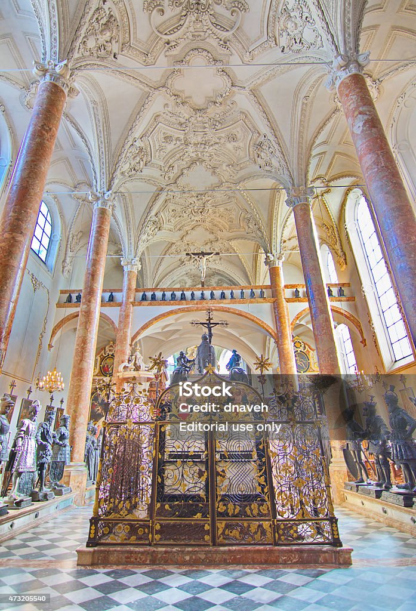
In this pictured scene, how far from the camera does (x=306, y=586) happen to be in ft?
9.43

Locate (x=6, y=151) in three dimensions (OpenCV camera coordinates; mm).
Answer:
(-6288, -4809, 10453)

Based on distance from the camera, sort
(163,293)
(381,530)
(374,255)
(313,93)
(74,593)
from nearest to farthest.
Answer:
(74,593) → (381,530) → (313,93) → (374,255) → (163,293)

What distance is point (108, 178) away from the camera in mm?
10984

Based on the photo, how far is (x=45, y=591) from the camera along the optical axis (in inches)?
109

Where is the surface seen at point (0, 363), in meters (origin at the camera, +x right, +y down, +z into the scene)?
(-2.96, 0.83, 4.80)

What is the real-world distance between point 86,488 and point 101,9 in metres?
12.1

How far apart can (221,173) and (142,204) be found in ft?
12.3

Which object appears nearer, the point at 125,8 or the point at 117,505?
the point at 117,505

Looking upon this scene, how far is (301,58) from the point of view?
9.22 m

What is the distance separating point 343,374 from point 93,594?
13.4 meters

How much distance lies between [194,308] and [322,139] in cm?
794

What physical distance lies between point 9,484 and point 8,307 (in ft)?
11.0

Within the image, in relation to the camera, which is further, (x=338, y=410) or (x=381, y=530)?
(x=338, y=410)

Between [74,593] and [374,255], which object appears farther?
[374,255]

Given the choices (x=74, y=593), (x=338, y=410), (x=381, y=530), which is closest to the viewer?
(x=74, y=593)

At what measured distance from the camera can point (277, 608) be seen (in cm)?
248

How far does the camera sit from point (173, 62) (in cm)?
1034

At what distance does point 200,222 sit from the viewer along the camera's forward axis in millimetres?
17094

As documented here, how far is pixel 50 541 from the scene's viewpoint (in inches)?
177

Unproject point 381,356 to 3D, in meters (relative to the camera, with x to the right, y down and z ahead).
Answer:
(6.17, 1.81, 11.91)

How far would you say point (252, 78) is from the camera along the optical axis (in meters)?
10.5

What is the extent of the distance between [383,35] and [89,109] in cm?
846
